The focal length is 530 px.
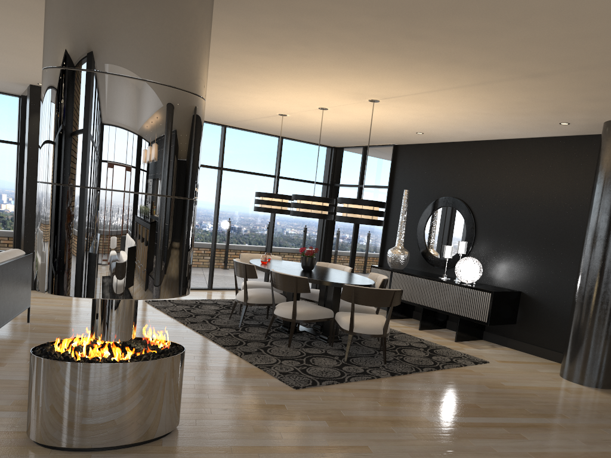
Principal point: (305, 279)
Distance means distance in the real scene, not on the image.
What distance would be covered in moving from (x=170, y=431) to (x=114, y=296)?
3.18 ft

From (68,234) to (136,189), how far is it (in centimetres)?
43

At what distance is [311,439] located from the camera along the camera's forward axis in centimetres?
348

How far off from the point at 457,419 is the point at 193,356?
2462mm

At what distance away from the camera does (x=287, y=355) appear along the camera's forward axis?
17.6 feet

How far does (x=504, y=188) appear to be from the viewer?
706 cm

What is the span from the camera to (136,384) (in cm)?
304

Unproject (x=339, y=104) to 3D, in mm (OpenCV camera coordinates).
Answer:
(391, -1999, 6000)

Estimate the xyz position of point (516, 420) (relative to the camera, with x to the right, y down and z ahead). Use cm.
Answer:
(171, 114, 426)

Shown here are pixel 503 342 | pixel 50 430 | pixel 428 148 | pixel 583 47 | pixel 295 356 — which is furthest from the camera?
pixel 428 148

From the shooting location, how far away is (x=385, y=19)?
3325mm

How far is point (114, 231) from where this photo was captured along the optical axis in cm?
284

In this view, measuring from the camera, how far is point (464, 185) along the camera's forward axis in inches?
298

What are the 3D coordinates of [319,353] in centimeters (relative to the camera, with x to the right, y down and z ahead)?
(15, 78, 558)

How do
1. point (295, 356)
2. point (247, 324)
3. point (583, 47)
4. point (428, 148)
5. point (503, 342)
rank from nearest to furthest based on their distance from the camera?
point (583, 47) < point (295, 356) < point (247, 324) < point (503, 342) < point (428, 148)

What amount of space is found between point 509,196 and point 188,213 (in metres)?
5.20

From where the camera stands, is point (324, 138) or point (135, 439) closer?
point (135, 439)

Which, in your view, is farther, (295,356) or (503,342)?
(503,342)

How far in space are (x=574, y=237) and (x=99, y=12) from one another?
5.66m

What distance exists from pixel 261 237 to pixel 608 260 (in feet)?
18.3

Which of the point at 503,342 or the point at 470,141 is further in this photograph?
the point at 470,141

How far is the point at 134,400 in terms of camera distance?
10.00 feet

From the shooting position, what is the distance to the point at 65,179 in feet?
9.06
